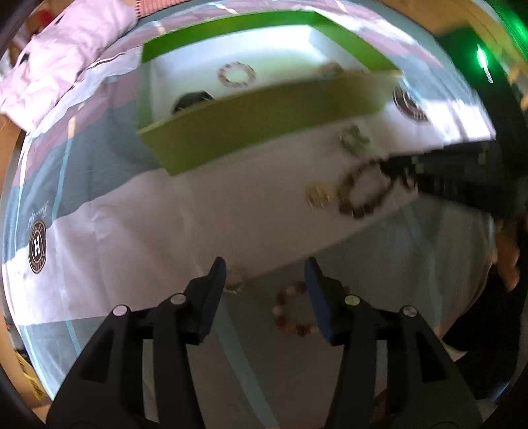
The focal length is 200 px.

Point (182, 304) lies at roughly 0.069 m from the camera.
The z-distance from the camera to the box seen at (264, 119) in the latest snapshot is 0.164 m.
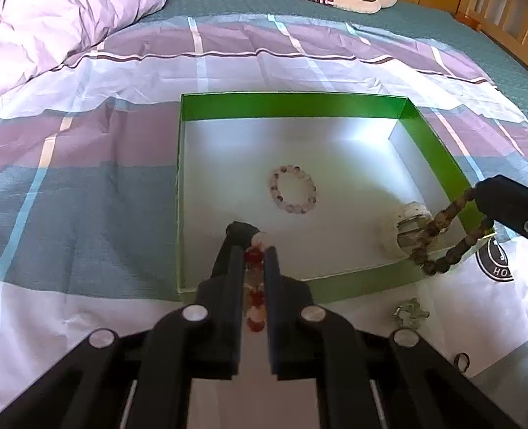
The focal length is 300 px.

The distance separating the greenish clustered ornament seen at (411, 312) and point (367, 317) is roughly 0.045 m.
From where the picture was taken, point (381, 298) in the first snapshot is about 0.149 m away.
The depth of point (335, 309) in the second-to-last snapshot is 0.070 m.
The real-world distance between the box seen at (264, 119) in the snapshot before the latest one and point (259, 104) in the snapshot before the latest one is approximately 0.021 m.
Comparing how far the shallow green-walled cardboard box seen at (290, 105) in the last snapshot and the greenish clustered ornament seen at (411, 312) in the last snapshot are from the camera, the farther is the shallow green-walled cardboard box.
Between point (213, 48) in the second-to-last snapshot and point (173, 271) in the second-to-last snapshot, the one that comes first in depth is point (173, 271) in the second-to-last snapshot.
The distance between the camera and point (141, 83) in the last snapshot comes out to 0.408 m.
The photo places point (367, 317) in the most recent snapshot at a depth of 0.246 m.
